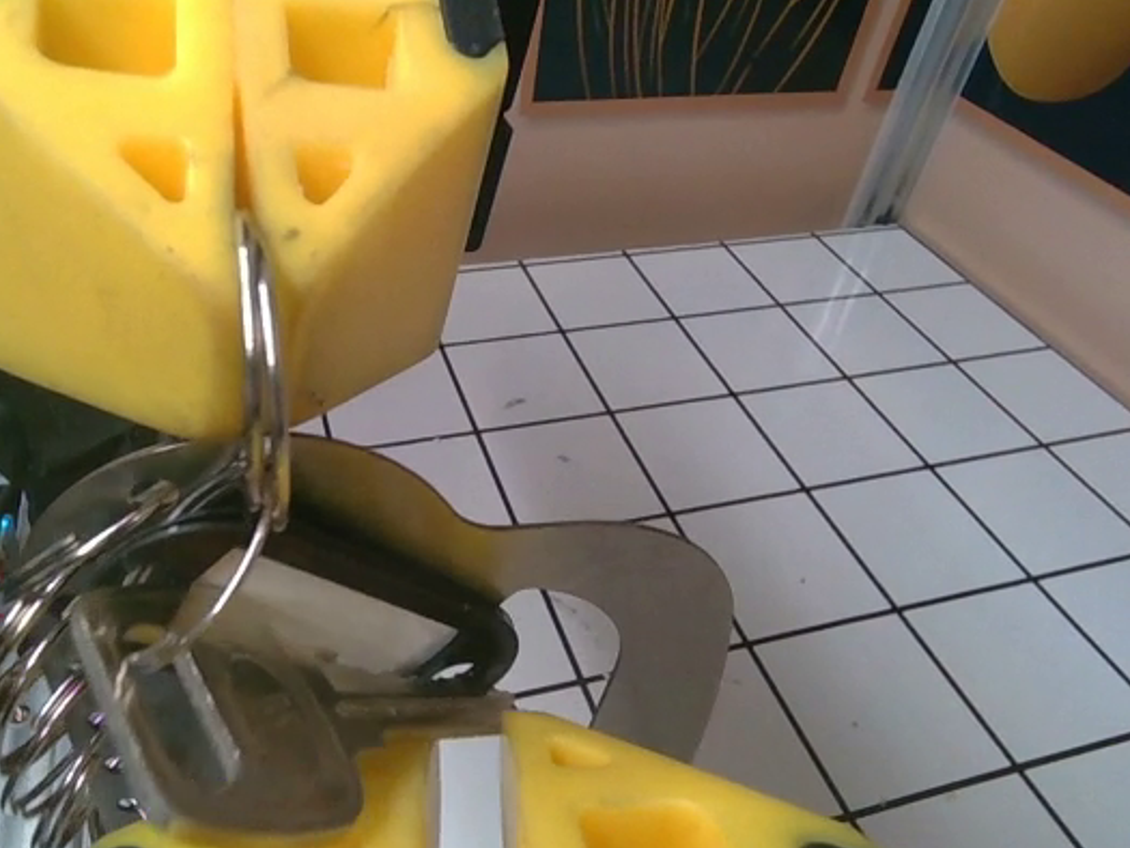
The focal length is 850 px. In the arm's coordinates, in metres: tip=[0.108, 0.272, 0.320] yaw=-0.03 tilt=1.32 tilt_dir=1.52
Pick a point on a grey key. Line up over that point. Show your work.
Grey key: pixel (227, 726)
Going straight down, the gripper lands at: (470, 759)
Error right in the image ≈ -0.022 m
Error up in the image ≈ -0.010 m (as if seen from straight overhead; perspective puts the point's pixel above the landing spot)
Image right, in the arm's axes = (cos(yaw), sin(yaw)) = (cos(-0.03), sin(-0.03)) = (1.000, -0.030)
Image up, in the arm's axes = (-sin(yaw), cos(yaw)) = (0.030, 1.000)
Move = error right · image right + error up · image up = -0.022 · (1.000, -0.030) + (-0.010) · (0.030, 1.000) = (-0.022, -0.009) m
Target = tip + move = (0.108, 0.272) + (-0.022, -0.009) = (0.086, 0.263) m
Distance to move = √((-0.022)² + (-0.009)²) = 0.024 m
Already lined up (within 0.02 m)? 0.024 ≥ 0.02, so no
